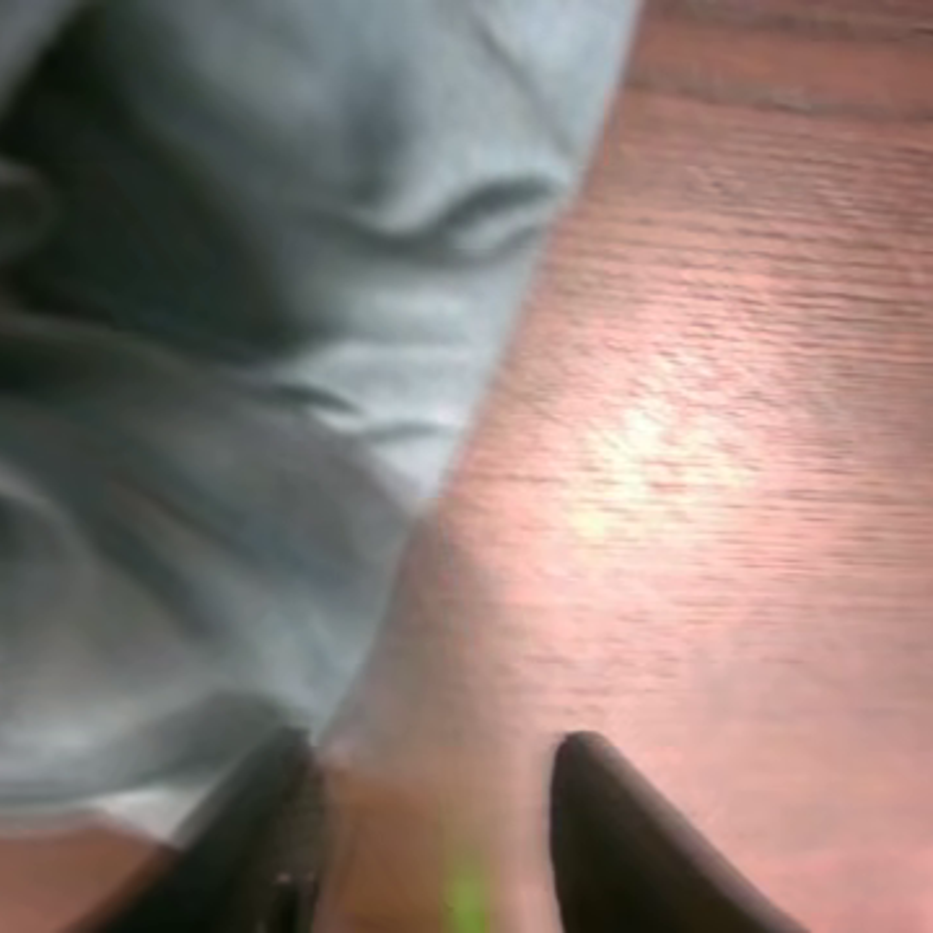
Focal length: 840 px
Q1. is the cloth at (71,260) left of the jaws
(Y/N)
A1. Y

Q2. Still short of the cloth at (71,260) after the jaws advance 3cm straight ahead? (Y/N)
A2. Y

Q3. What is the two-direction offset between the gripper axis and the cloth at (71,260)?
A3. 5.0cm left, then 4.8cm up

